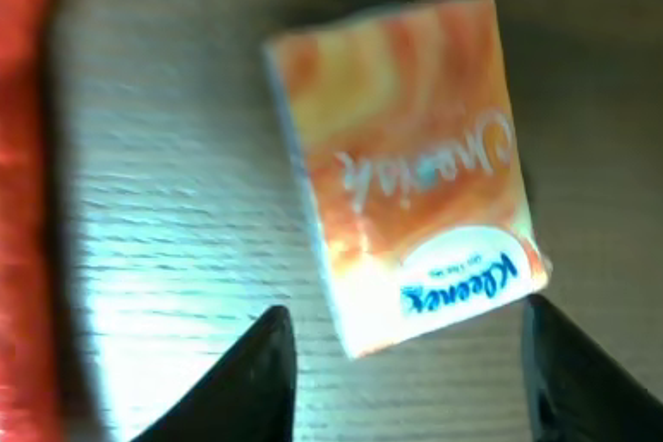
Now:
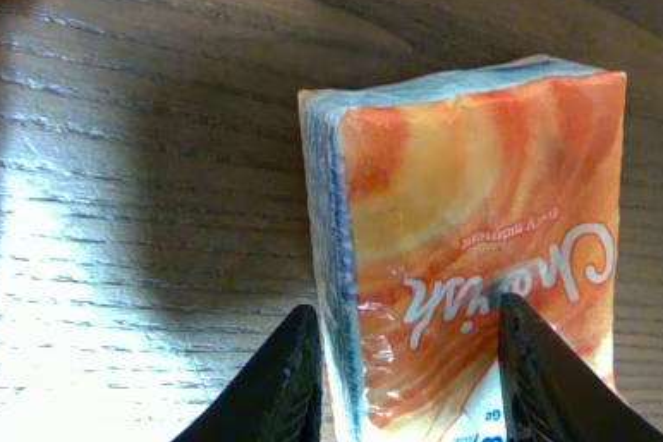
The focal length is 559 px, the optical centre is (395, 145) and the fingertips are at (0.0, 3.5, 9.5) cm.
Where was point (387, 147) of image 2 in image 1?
[306, 63]
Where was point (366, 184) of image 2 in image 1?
[295, 91]
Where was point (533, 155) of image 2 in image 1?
[426, 63]
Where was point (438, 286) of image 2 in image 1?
[367, 162]
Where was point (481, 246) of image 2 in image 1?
[399, 133]
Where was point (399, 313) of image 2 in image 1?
[339, 182]
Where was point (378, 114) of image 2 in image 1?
[297, 40]
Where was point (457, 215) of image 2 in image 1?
[370, 110]
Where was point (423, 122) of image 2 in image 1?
[330, 43]
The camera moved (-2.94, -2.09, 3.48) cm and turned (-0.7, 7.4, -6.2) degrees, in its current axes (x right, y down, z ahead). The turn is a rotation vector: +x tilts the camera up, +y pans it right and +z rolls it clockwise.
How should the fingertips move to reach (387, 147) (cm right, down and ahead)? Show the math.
Same point in image 1: (306, 63)
Lens distortion: small
Without the rotation = (306, 63) rotated by (0.7, -7.4, 6.2) degrees = (240, 40)
Shift in x = 240 − 387 = -147 px
Pixels from centre = 240 − 395 = -155 px
Depth = (focal length × move right − pixels from centre × move ahead) / shift = (559 × (-2.94) − (-155) × 3.48) / (-147) = (-1643.46 − (-539.4)) / (-147) = -1104.06 / (-147) = 7.5 cm
Right of the camera = (x − centre x) × depth / focal length = (387 − 395) × 7.5 / 559 = -0.1 cm
Down from the camera = (y − centre y) × depth / focal length = (147 − 145) × 7.5 / 559 = 0.0 cm
From the fingertips = (right, down, depth) − fingertips = (-0.1, 0.0, 7.5) − (0.0, 3.5, 9.5) = (-0.1, -3.5, -2.0) cm
Between the fingers? no
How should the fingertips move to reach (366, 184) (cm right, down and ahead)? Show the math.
Same point in image 1: (295, 91)
Lens distortion: small
Without the rotation = (295, 91) rotated by (0.7, -7.4, 6.2) degrees = (225, 67)
Shift in x = 225 − 366 = -141 px
Pixels from centre = 225 − 395 = -170 px
Depth = (focal length × move right − pixels from centre × move ahead) / shift = (559 × (-2.94) − (-170) × 3.48) / (-141) = (-1643.46 − (-591.6)) / (-141) = -1051.86 / (-141) = 7.5 cm
Right of the camera = (x − centre x) × depth / focal length = (366 − 395) × 7.5 / 559 = -0.4 cm
Down from the camera = (y − centre y) × depth / focal length = (184 − 145) × 7.5 / 559 = 0.5 cm
From the fingertips = (right, down, depth) − fingertips = (-0.4, 0.5, 7.5) − (0.0, 3.5, 9.5) = (-0.4, -3.0, -2.0) cm
Between the fingers? no
